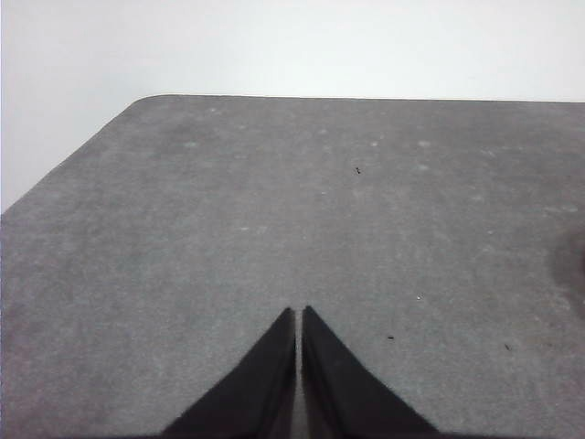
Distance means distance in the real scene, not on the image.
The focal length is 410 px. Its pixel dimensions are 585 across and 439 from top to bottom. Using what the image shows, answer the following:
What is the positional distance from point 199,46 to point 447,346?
578 mm

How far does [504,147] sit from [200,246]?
0.403 meters

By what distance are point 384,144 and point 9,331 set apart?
433 mm

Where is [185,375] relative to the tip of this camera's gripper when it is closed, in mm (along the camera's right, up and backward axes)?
(-68, -61, -120)

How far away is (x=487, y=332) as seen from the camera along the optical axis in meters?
0.273

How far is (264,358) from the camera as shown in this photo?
9.1 centimetres

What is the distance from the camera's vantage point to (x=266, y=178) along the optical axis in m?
0.449

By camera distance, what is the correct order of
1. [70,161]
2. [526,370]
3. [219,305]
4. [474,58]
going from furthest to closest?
[474,58]
[70,161]
[219,305]
[526,370]

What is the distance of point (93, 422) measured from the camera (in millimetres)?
217

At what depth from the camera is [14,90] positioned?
2.234 ft

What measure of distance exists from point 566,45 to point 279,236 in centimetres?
59.0

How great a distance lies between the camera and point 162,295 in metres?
0.297

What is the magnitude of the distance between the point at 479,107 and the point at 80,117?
65.8 cm

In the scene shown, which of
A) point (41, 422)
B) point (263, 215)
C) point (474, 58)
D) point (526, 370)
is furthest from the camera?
point (474, 58)

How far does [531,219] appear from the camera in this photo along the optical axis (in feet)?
1.276

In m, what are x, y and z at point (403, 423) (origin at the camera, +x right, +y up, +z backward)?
(0.017, -0.034, -0.069)

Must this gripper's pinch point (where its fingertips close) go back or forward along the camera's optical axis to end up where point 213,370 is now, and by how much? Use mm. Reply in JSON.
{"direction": "forward", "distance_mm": 122}

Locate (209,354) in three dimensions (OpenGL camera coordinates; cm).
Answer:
(-5.5, -8.2, -25.5)

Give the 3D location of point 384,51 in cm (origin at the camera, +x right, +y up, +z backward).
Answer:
(13.3, 26.3, -65.2)

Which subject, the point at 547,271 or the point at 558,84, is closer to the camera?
the point at 547,271

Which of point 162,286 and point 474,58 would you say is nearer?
point 162,286

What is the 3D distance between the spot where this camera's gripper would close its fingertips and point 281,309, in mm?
168

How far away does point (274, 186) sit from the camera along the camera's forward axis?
43.6 cm

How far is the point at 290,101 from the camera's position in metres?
0.676

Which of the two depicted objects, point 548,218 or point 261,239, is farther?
point 548,218

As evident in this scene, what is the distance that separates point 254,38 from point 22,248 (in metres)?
0.456

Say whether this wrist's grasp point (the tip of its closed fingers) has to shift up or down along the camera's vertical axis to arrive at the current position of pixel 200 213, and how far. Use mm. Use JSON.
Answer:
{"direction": "up", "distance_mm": 36}
